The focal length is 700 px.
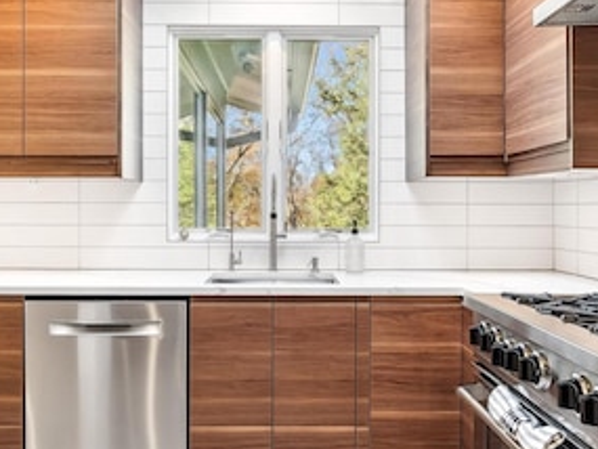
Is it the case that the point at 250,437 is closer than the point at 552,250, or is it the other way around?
the point at 250,437

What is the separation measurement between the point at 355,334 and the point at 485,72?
1.15 m

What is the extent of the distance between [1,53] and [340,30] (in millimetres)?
1436

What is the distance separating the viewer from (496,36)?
2.72 m

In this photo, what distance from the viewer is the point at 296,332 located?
247 centimetres

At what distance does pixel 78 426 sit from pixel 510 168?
1.87 m

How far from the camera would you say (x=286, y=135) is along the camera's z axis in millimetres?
3198

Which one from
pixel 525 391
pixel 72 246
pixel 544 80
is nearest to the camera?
pixel 525 391

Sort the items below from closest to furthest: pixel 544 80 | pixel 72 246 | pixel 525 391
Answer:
pixel 525 391
pixel 544 80
pixel 72 246

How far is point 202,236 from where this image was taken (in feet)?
10.3

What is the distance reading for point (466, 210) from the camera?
3.12 metres

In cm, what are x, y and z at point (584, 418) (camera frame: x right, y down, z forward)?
(53, 36, 132)

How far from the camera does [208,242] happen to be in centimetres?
312

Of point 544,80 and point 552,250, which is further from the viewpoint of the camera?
point 552,250

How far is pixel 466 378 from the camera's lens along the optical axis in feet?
7.91

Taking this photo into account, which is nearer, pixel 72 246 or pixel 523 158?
pixel 523 158

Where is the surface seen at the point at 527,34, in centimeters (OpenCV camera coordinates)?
(81, -67, 245)

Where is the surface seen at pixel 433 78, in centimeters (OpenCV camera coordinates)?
(53, -58, 274)

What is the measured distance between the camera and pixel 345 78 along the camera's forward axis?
3201 millimetres

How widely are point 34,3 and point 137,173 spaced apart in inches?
31.3

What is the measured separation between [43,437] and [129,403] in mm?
325

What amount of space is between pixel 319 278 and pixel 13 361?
1.24 m

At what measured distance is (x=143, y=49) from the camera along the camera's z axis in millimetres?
3083
